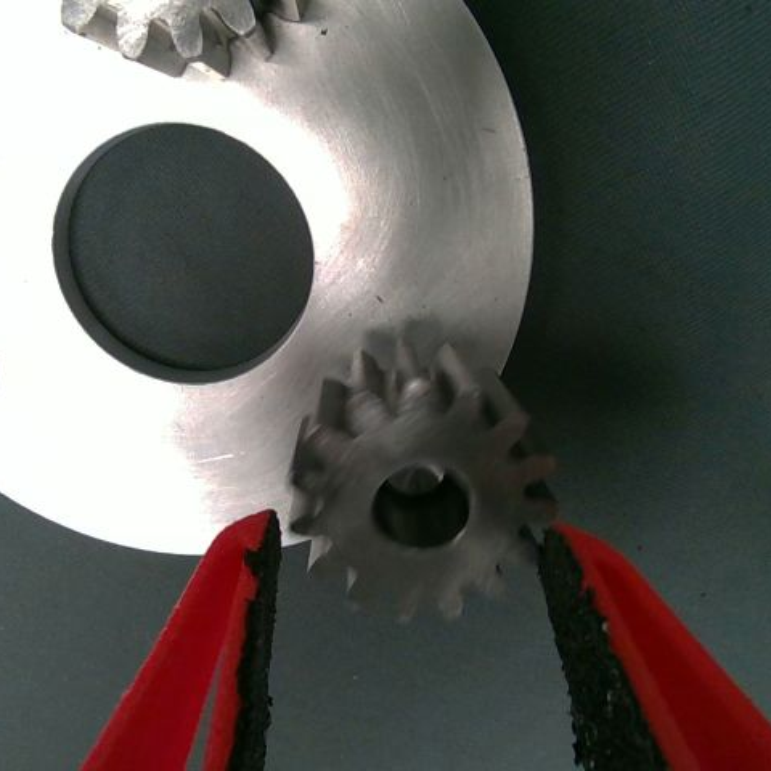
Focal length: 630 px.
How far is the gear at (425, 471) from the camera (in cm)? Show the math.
Actual size ≈ 4.2 cm
Edges: (351, 598), (485, 372)
Size in pixels = √((485 - 351)² + (598 - 372)²) = 263 px
Distance = focal length · actual size / size in pixels = 630 · 4.2 / 263 = 10.1 cm
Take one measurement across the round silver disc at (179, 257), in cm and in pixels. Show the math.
Actual size ≈ 9.8 cm
Edges: (179, 79), (179, 551)
Size in pixels = 551 - 79 = 472 px
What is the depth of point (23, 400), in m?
0.127
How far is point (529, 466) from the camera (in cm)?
9.3
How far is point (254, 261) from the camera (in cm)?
12.5
